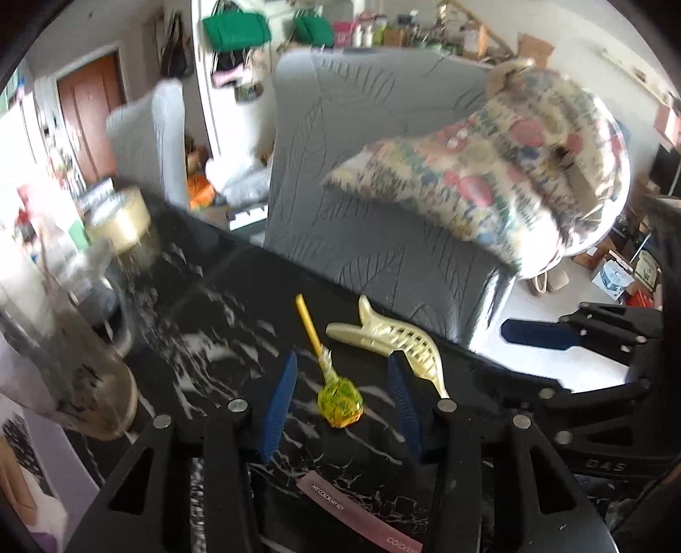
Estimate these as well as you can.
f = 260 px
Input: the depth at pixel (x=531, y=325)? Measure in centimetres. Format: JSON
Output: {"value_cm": 13.5}
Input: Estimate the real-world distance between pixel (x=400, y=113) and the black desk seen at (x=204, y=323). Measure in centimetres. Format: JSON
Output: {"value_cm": 32.8}
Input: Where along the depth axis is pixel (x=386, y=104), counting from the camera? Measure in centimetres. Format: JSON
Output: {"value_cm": 28.0}
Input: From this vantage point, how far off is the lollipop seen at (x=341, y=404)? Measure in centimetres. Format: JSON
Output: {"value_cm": 13.1}
